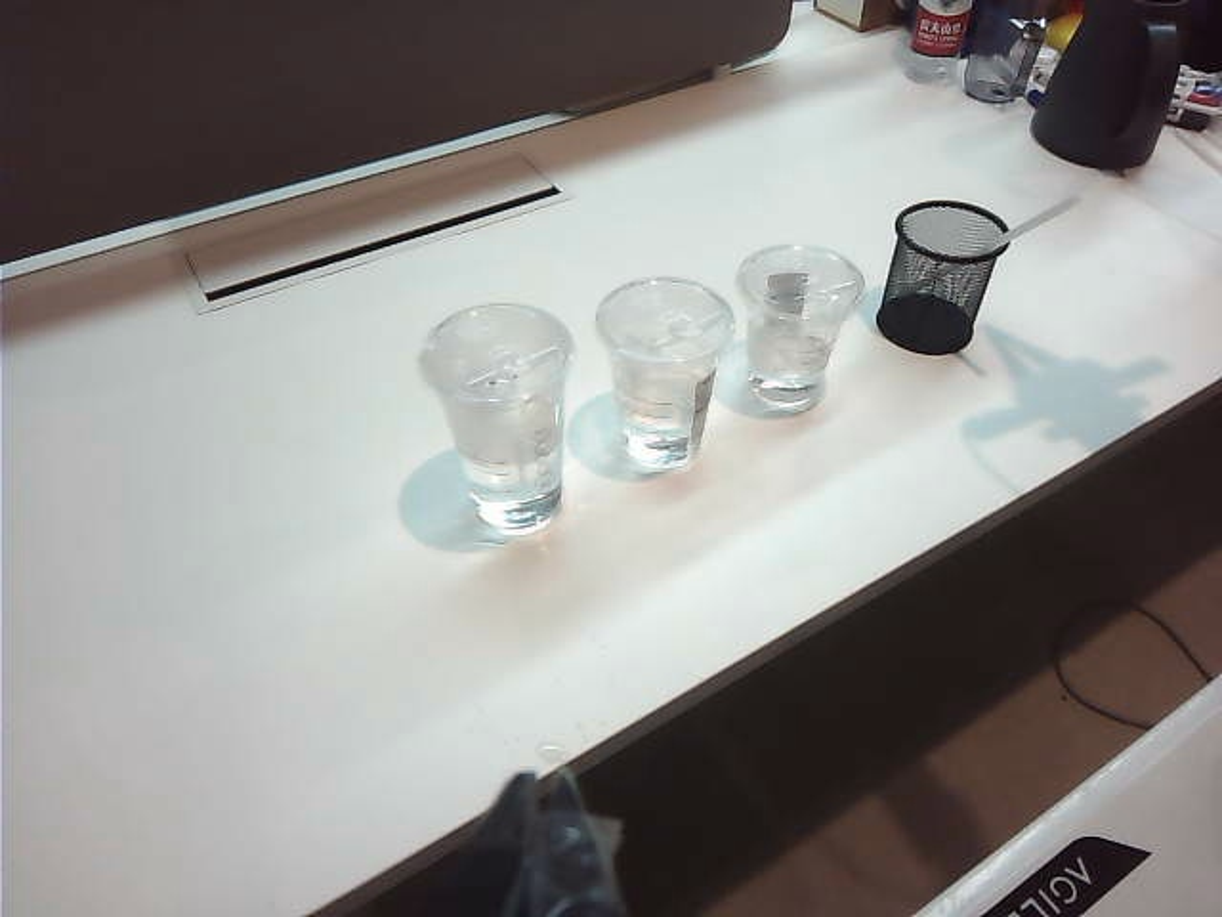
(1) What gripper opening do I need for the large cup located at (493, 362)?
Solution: It measures about 76 millimetres.
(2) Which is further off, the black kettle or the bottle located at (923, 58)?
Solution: The more distant is the bottle.
